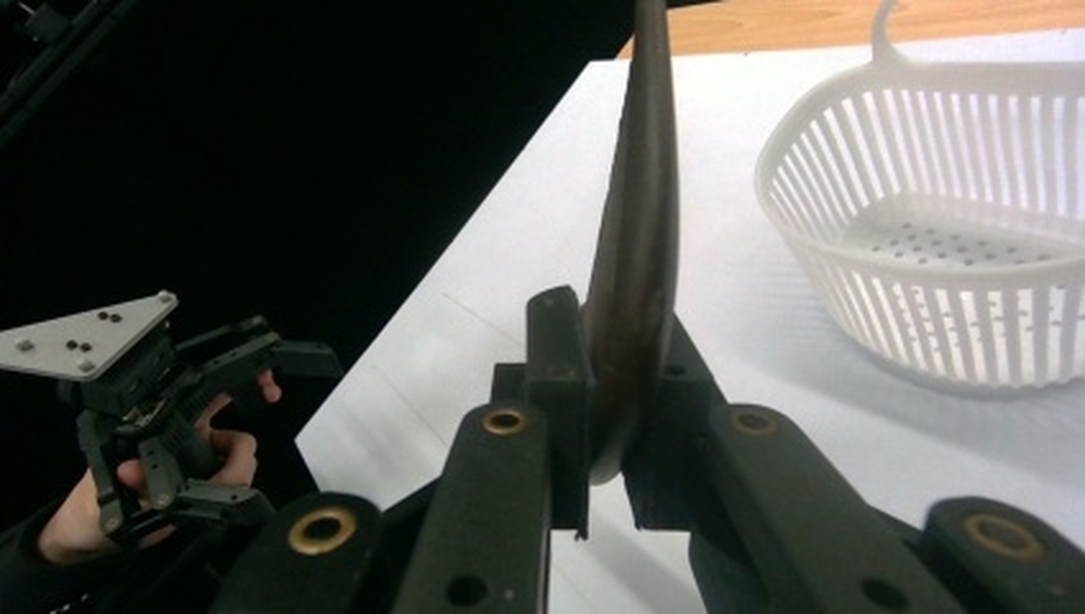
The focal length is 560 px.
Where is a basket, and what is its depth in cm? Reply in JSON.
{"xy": [919, 182], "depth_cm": 27.4}
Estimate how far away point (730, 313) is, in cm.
32.5
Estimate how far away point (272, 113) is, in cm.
98.6
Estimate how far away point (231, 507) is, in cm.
26.7
